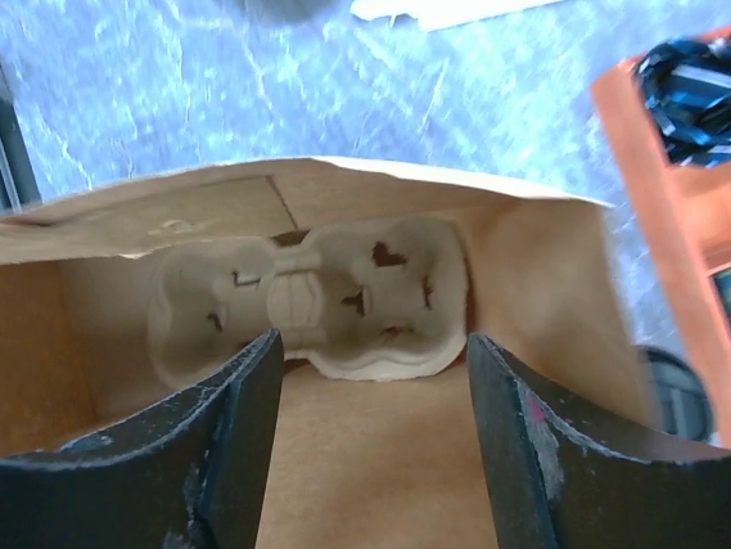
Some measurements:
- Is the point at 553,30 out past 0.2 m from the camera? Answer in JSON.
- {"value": true}
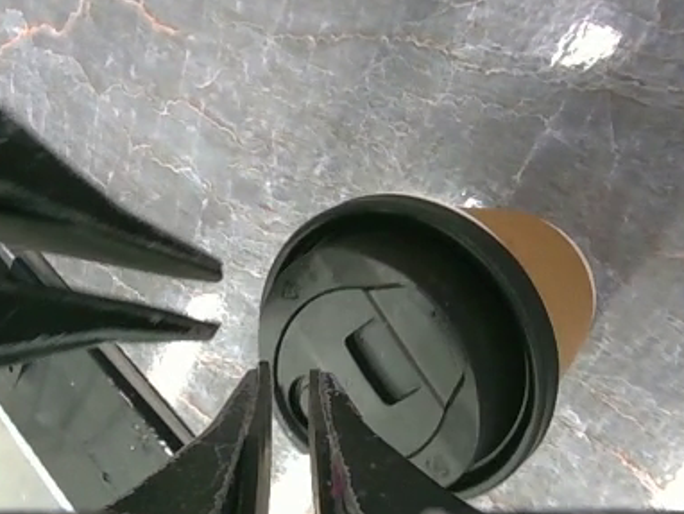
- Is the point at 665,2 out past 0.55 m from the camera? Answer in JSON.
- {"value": false}
